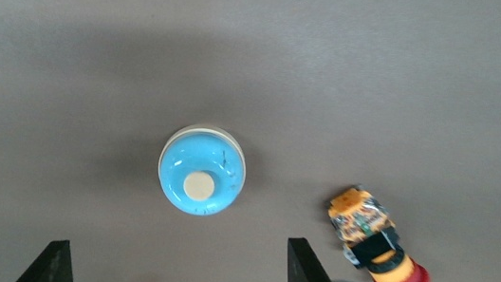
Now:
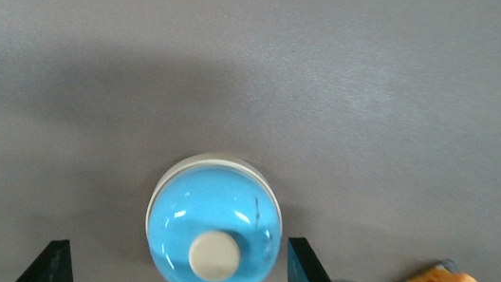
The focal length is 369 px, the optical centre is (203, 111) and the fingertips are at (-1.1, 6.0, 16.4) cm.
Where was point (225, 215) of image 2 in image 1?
[205, 162]
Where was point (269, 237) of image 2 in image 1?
[233, 174]
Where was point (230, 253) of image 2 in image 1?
[208, 184]
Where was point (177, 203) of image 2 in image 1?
[176, 157]
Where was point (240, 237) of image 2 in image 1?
[214, 174]
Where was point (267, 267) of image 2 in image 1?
[234, 192]
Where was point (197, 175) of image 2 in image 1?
[189, 139]
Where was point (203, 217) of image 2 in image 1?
[192, 164]
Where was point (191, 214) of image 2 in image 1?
[184, 162]
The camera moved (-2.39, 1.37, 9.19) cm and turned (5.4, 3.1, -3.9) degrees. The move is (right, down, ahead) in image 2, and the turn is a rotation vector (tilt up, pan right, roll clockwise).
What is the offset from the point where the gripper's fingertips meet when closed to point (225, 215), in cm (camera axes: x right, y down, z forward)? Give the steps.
Same point in image 1: (205, 162)
Lens distortion: small
With the camera's turn undone = (205, 162) rotated by (-5.4, -3.1, 3.9) degrees = (180, 197)
Disparity in x = 180 - 225 = -45 px
Pixels from centre = 180 - 203 = -23 px
Depth = (focal length · move right - pixels from centre · move ahead) / disparity = (369 · (-2.39) - (-23) · 9.19) / (-45) = (-881.91 - (-211.37)) / (-45) = -670.54 / (-45) = 14.9 cm
Right of the camera = (x - centre x) · depth / focal length = (225 - 203) · 14.9 / 369 = 0.9 cm
Down from the camera = (y - centre y) · depth / focal length = (215 - 111) · 14.9 / 369 = 4.2 cm
Offset = (right, down, depth) - fingertips = (0.9, 4.2, 14.9) - (-1.1, 6.0, 16.4) = (2.0, -1.8, -1.5) cm
Would closing now pinch that exact spot? no
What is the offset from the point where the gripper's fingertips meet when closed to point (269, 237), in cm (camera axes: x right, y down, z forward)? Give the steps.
Same point in image 1: (233, 174)
Lens distortion: small
With the camera's turn undone = (233, 174) rotated by (-5.4, -3.1, 3.9) degrees = (208, 212)
Disparity in x = 208 - 269 = -61 px
Pixels from centre = 208 - 203 = 5 px
Depth = (focal length · move right - pixels from centre · move ahead) / disparity = (369 · (-2.39) - 5 · 9.19) / (-61) = (-881.91 - 45.95) / (-61) = -927.86 / (-61) = 15.2 cm
Right of the camera = (x - centre x) · depth / focal length = (269 - 203) · 15.2 / 369 = 2.7 cm
Down from the camera = (y - centre y) · depth / focal length = (237 - 111) · 15.2 / 369 = 5.2 cm
Offset = (right, down, depth) - fingertips = (2.7, 5.2, 15.2) - (-1.1, 6.0, 16.4) = (3.8, -0.8, -1.2) cm
Would closing now pinch that exact spot? maybe
